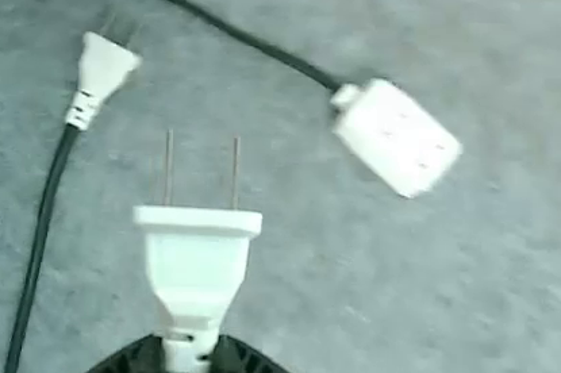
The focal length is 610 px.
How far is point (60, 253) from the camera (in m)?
0.26
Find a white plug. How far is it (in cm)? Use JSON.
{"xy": [383, 125], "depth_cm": 27.9}
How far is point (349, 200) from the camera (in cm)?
27.9
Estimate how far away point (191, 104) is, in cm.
27.3
